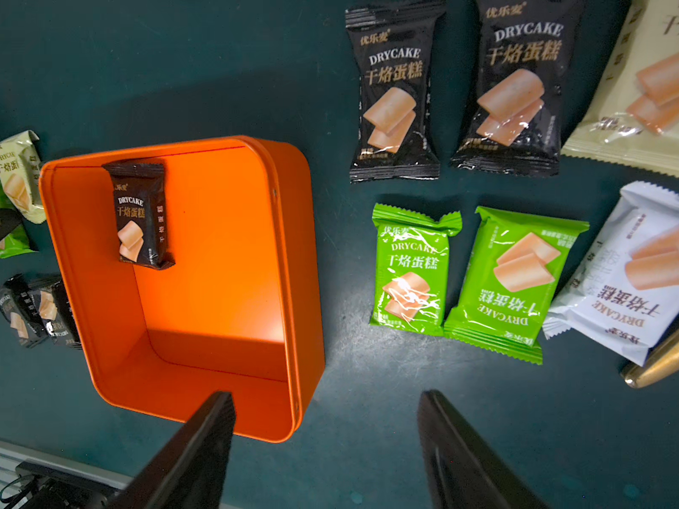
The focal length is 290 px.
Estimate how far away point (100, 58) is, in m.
0.237
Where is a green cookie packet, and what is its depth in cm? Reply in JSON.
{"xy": [523, 244], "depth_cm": 15.9}
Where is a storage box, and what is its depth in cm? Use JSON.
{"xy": [212, 324], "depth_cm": 26.1}
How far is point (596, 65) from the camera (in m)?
0.145
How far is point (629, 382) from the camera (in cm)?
16.8
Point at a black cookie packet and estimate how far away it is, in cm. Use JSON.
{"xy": [512, 140], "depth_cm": 14.9}
